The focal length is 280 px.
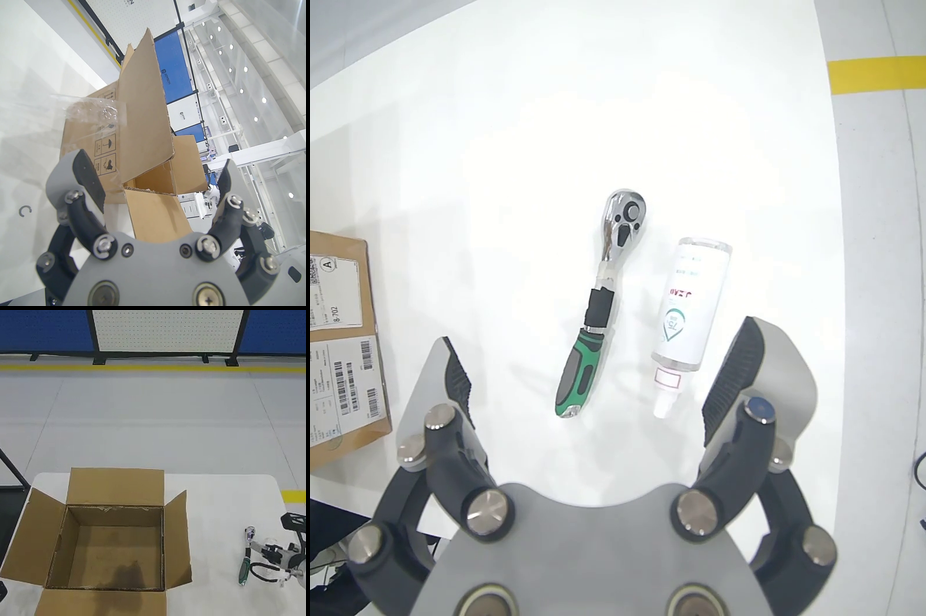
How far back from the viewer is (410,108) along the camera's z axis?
28.2 cm

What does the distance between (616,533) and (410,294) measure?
1.127 feet

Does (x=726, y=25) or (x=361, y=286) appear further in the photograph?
(x=361, y=286)

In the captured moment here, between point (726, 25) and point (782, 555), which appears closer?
point (782, 555)

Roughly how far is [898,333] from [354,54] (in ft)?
7.444

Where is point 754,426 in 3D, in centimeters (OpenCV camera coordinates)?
(3.6, 3.2, 7.5)

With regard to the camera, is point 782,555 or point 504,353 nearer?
point 782,555

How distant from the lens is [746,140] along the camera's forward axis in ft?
0.720

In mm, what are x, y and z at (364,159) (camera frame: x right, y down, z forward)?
(-299, -173, 301)

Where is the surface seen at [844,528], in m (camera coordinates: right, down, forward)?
(0.607, 0.590, 0.720)

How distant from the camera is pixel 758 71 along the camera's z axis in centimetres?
21.2

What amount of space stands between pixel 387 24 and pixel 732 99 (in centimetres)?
170.5

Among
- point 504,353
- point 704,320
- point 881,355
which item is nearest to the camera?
point 704,320

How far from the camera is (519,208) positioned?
0.265 meters

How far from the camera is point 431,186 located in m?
0.285

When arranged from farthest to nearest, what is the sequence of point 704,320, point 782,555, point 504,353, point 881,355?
1. point 881,355
2. point 504,353
3. point 704,320
4. point 782,555

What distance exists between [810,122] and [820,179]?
4.6 centimetres

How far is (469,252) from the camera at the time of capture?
281mm

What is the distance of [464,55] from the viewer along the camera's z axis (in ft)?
0.866

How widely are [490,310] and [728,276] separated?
0.226 metres

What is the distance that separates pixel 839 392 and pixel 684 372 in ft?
0.407

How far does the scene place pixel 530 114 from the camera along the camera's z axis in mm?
255

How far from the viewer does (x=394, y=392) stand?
12.41 inches
